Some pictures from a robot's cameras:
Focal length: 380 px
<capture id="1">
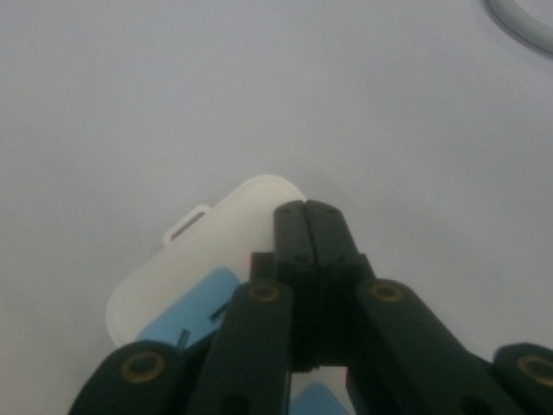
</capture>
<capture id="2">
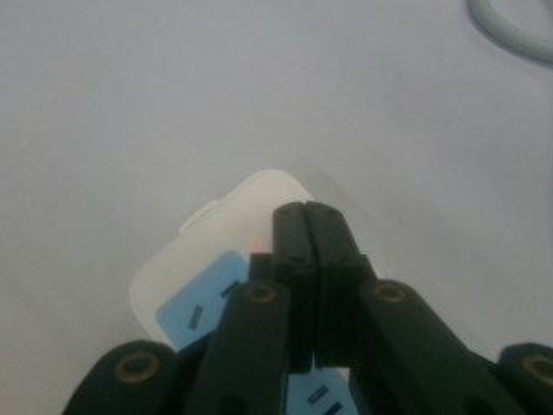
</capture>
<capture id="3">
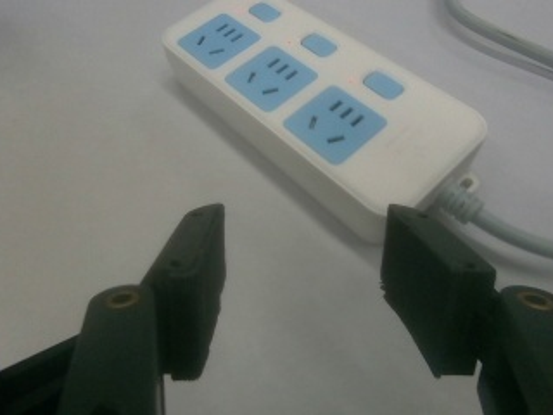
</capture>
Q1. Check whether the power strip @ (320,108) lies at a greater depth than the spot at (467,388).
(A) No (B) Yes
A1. (B) Yes

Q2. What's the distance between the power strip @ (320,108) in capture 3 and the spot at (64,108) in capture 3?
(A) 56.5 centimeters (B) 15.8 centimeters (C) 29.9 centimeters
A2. (B) 15.8 centimeters

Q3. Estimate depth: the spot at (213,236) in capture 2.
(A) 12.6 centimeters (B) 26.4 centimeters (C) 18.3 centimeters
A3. (A) 12.6 centimeters

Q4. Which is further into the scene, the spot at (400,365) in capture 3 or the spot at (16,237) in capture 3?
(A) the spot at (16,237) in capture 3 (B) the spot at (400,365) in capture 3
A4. (A) the spot at (16,237) in capture 3

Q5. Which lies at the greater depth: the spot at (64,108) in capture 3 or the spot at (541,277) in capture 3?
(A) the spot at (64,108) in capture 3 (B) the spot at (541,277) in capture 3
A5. (A) the spot at (64,108) in capture 3

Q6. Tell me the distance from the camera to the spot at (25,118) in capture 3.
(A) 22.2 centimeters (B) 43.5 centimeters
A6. (A) 22.2 centimeters

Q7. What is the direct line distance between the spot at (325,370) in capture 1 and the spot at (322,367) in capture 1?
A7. 0.3 centimeters

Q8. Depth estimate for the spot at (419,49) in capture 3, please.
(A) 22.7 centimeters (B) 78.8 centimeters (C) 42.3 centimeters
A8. (A) 22.7 centimeters

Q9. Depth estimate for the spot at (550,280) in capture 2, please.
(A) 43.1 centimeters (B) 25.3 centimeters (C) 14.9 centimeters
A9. (C) 14.9 centimeters

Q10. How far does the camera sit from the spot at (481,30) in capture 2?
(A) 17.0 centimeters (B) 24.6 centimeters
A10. (A) 17.0 centimeters

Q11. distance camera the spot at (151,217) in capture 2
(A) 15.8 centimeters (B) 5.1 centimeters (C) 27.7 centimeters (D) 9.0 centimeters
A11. (A) 15.8 centimeters

